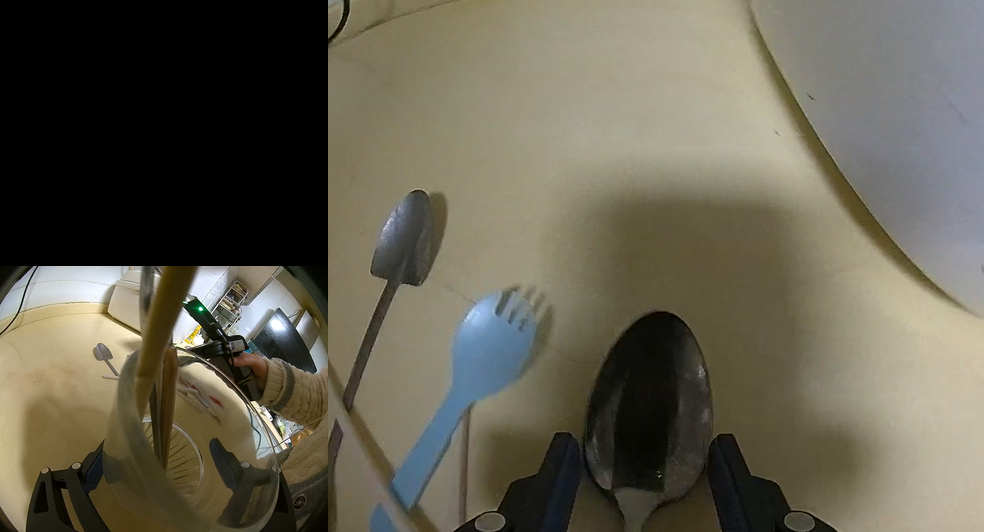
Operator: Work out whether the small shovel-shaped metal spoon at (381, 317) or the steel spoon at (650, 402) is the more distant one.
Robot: Checking the small shovel-shaped metal spoon at (381, 317) against the steel spoon at (650, 402), the farther from the camera turns out to be the small shovel-shaped metal spoon.
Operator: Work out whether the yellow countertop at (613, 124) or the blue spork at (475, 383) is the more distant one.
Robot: Checking the yellow countertop at (613, 124) against the blue spork at (475, 383), the farther from the camera turns out to be the yellow countertop.
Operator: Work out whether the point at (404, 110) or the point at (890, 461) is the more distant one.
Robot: Checking the point at (404, 110) against the point at (890, 461), the farther from the camera turns out to be the point at (404, 110).
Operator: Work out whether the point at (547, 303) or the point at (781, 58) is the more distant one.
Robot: Checking the point at (547, 303) against the point at (781, 58), the farther from the camera turns out to be the point at (781, 58).
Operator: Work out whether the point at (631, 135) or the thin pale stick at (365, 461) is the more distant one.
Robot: Checking the point at (631, 135) against the thin pale stick at (365, 461), the farther from the camera turns out to be the point at (631, 135).
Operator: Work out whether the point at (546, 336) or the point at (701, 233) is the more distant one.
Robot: Checking the point at (546, 336) against the point at (701, 233), the farther from the camera turns out to be the point at (701, 233).
